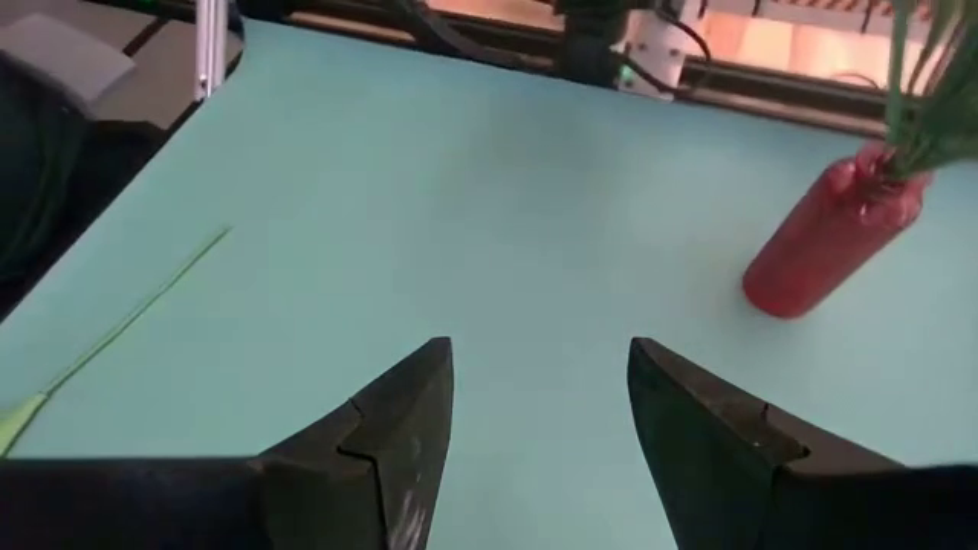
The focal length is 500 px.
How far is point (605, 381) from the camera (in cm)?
34.2
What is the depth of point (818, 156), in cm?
42.7
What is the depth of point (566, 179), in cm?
42.5
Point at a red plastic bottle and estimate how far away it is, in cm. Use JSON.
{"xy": [858, 207], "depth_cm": 26.7}
